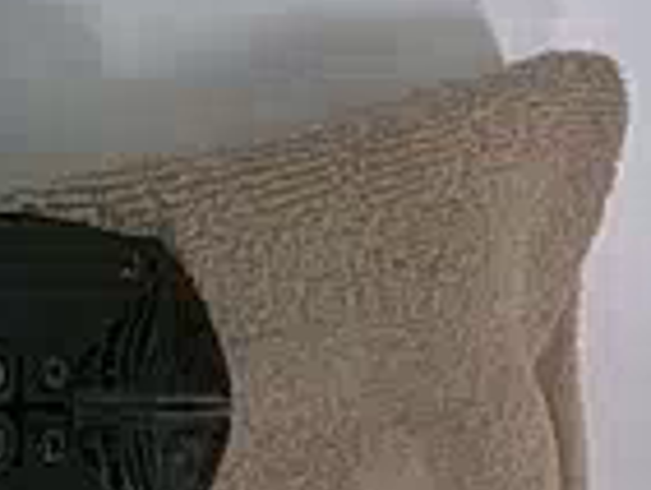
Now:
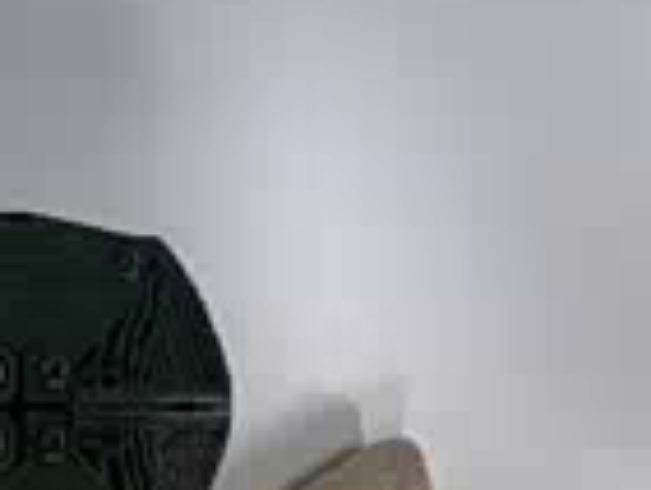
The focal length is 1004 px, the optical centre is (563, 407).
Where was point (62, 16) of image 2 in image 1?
out of view
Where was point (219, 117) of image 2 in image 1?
out of view
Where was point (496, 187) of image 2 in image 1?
out of view
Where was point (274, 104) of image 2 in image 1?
out of view
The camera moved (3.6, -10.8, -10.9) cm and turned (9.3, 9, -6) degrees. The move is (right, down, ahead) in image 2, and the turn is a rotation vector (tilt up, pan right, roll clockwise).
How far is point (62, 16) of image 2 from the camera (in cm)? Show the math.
Same point in image 1: out of view, so can't triangulate
Depth by eye ≈ 19.5 cm
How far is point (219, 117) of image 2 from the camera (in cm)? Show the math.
Same point in image 1: out of view, so can't triangulate
Depth by eye ≈ 23.4 cm
